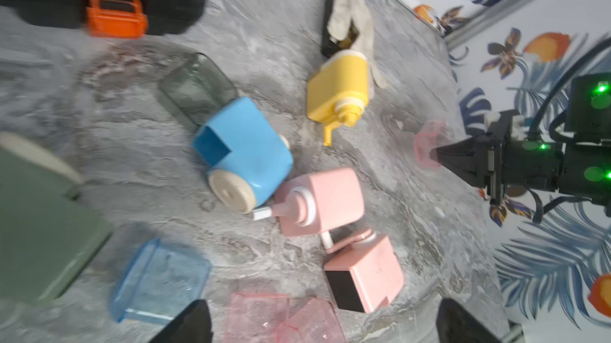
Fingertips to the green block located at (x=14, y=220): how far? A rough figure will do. 17 cm
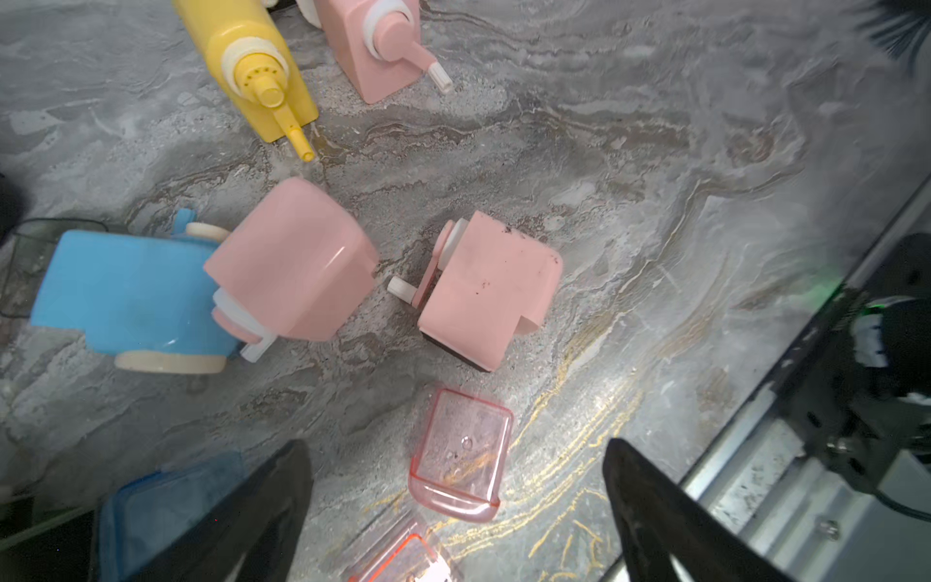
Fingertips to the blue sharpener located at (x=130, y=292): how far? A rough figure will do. 18 cm
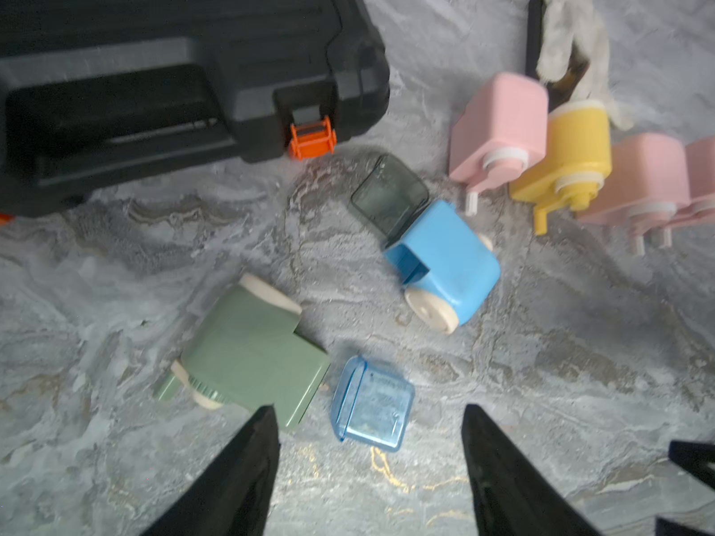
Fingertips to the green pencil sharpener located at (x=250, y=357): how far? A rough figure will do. 12 cm
